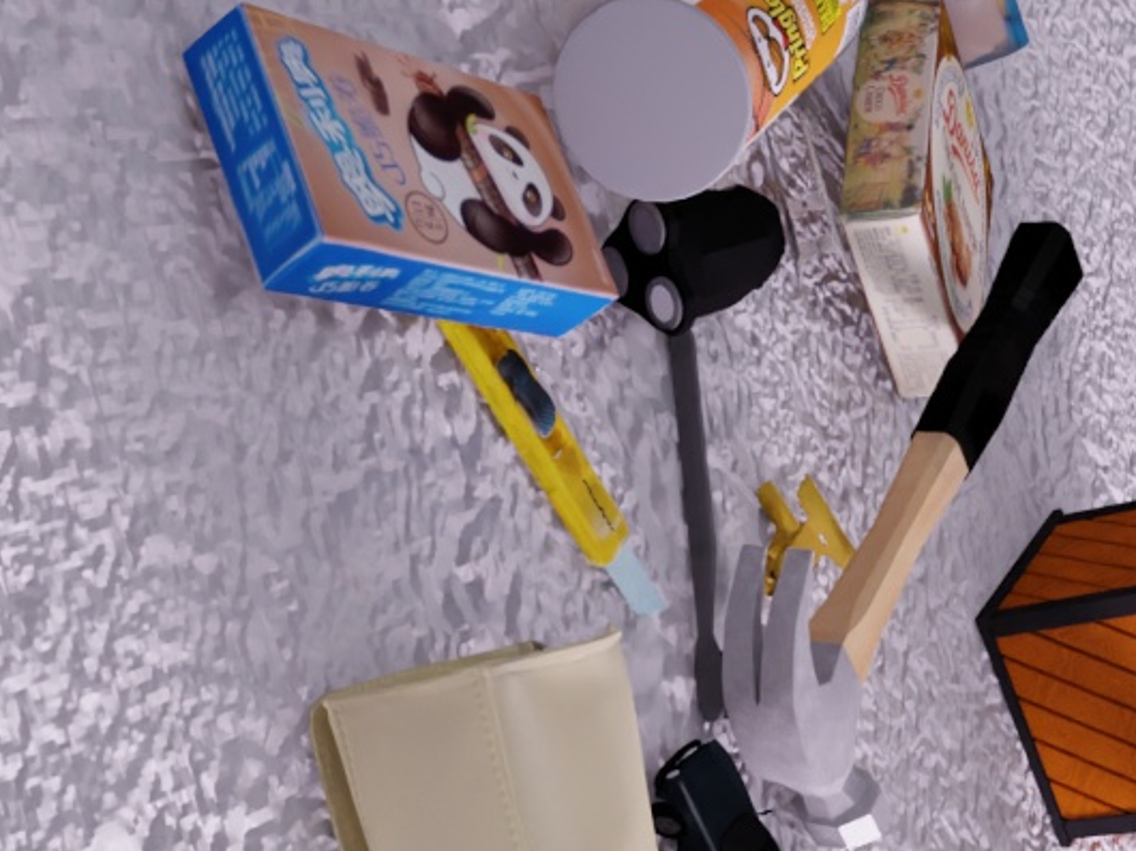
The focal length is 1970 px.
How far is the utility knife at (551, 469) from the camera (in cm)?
73.1
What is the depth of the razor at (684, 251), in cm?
82.0
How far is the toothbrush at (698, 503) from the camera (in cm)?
80.8
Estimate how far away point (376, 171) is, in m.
0.65
